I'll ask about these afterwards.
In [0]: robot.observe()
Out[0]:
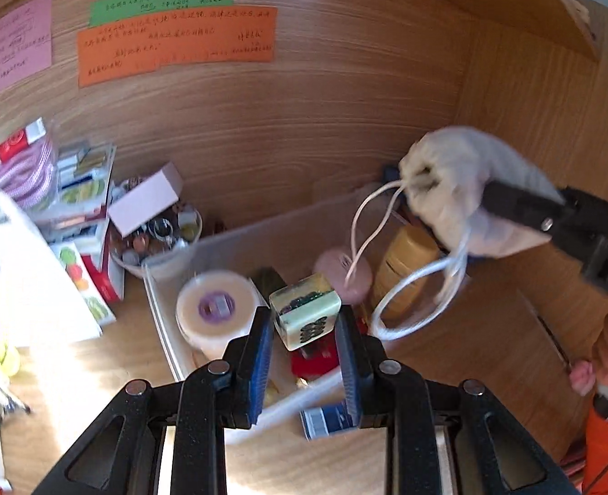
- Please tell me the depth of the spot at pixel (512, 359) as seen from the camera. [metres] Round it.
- Approx. 0.23 m.
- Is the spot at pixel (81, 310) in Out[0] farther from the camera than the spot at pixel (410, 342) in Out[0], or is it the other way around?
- The spot at pixel (410, 342) in Out[0].
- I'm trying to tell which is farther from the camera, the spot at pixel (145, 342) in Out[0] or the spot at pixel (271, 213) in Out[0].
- The spot at pixel (271, 213) in Out[0].
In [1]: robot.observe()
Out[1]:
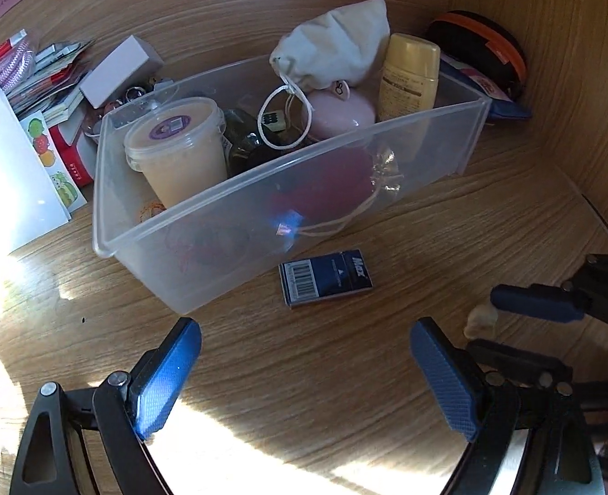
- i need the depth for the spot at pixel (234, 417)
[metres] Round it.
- Approx. 0.11 m.
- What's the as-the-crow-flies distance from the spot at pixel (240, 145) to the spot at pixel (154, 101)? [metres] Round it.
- Approx. 0.09 m.
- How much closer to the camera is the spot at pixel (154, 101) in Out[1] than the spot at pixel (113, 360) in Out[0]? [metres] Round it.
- 0.03 m.
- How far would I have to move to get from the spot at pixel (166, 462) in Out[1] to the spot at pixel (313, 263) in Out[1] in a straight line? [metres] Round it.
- Approx. 0.13 m.
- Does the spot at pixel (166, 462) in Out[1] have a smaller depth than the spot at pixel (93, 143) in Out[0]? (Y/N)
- Y.
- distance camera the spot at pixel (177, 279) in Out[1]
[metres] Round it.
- Approx. 0.11 m.
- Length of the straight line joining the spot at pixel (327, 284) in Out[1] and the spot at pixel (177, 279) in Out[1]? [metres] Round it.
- Approx. 0.07 m.
